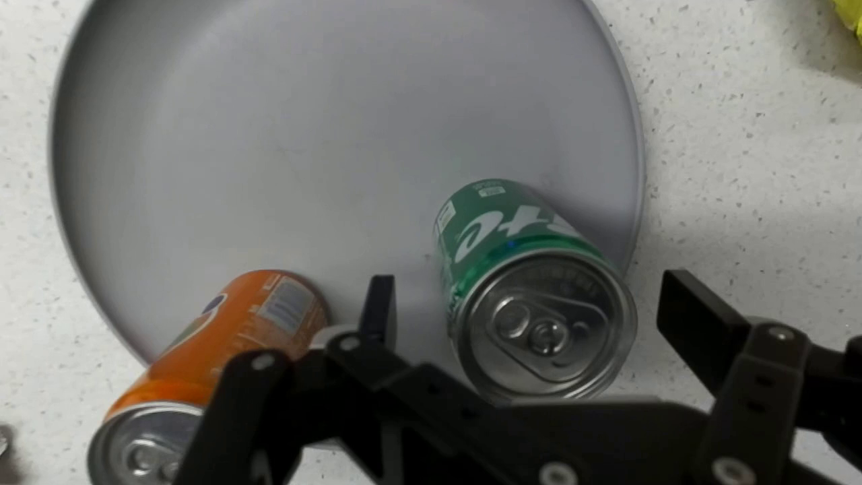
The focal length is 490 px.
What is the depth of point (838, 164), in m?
0.242
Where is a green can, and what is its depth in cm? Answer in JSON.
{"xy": [532, 286], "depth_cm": 14.8}
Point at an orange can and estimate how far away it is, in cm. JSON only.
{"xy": [222, 337], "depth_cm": 17.3}
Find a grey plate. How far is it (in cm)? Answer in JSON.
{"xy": [303, 148], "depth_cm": 22.7}
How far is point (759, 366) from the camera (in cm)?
9.9
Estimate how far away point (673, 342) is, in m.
0.153
